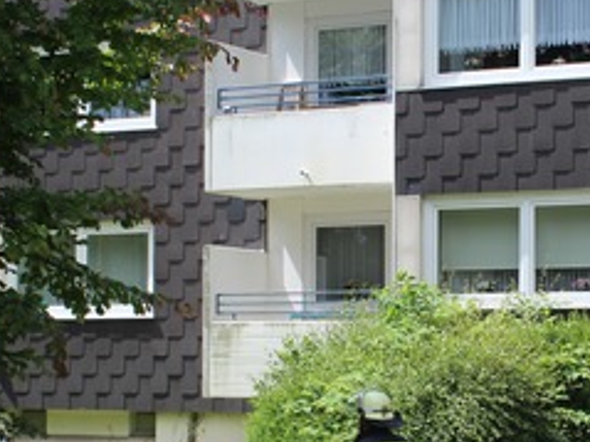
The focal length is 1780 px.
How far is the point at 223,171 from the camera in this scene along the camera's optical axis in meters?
24.4

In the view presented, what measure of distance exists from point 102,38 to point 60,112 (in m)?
0.61

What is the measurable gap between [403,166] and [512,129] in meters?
1.55

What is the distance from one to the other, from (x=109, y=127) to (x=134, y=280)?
2.37m

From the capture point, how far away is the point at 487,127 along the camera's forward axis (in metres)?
21.8

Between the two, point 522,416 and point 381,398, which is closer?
point 381,398

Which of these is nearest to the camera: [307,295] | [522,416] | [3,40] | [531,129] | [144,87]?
[3,40]

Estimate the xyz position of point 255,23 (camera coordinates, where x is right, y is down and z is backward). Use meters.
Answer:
(-0.57, -2.91, -26.50)

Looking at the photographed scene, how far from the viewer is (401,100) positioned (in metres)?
22.4

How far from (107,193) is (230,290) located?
1348cm

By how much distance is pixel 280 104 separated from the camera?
25.3 m

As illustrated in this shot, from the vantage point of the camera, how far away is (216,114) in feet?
82.5

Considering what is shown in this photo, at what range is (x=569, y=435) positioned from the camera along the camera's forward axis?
16.5 m

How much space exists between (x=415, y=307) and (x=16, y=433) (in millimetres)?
6959

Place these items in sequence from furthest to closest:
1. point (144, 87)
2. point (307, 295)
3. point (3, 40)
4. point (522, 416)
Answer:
1. point (307, 295)
2. point (522, 416)
3. point (144, 87)
4. point (3, 40)

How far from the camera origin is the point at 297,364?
18.4m

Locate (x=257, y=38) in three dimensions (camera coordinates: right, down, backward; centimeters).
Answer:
(-54, -269, -2645)

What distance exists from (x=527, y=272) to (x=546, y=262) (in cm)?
28

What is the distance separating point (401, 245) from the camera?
73.3ft

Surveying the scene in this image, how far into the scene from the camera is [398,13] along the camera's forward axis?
22619mm

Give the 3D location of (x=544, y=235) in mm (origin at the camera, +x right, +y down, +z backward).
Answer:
(3050, 178, -21636)

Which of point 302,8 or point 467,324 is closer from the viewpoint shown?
point 467,324

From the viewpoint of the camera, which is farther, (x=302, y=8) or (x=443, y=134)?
(x=302, y=8)
